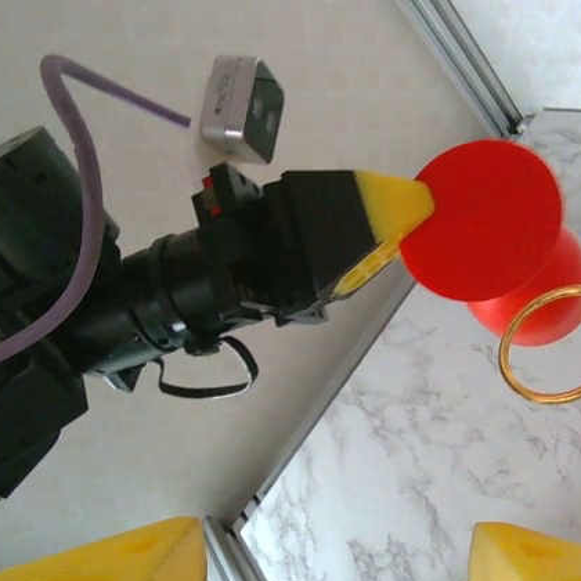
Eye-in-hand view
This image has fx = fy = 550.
From the current fingertip position, the thin red disc at pixel 490,235 is reached by moving 67 mm to the right, 12 mm up and 170 mm forward.
